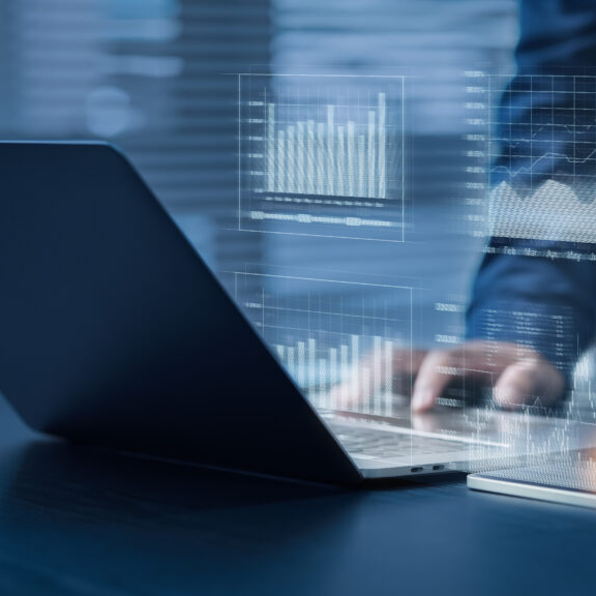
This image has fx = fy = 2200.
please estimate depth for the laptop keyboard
1.35 m
